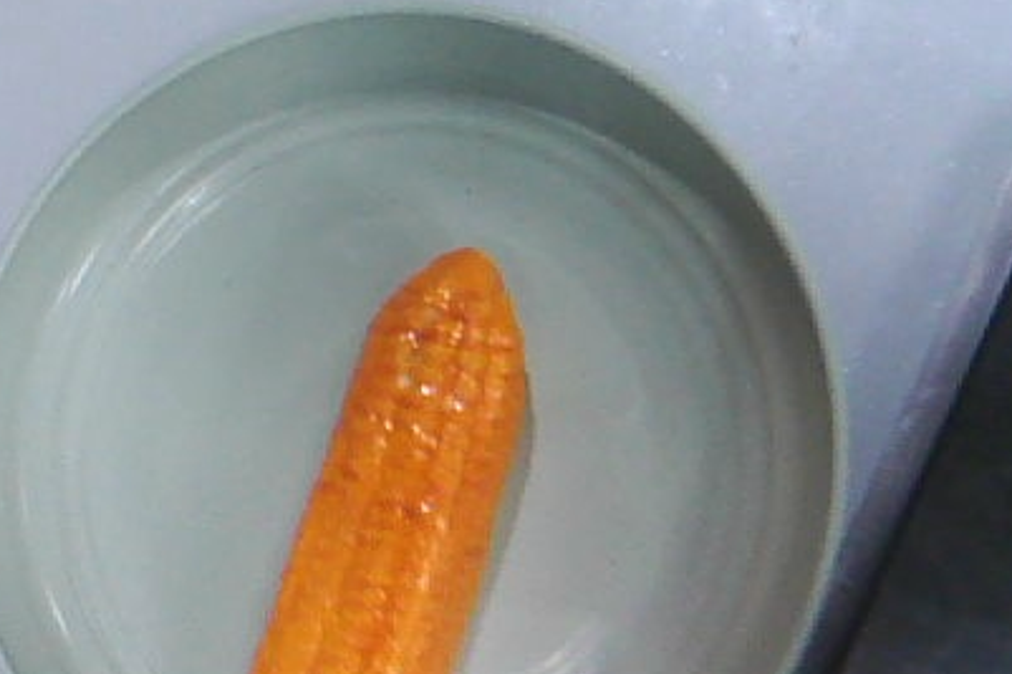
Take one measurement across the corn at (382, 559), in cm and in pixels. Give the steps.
Real size ≈ 3.9 cm
Endpoints: (295, 537), (478, 585)
Size in pixels = √((478 - 295)² + (585 - 537)²) = 189 px
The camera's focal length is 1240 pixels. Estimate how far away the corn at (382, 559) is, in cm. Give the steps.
Distance = focal length · real size / size in pixels = 1240 · 3.9 / 189 = 25.6 cm
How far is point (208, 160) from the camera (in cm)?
28.2
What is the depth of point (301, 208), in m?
0.283
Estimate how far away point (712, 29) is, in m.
0.272
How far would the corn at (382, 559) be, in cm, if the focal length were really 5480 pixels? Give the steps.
Distance = focal length · real size / size in pixels = 5480 · 3.9 / 189 = 113.1 cm
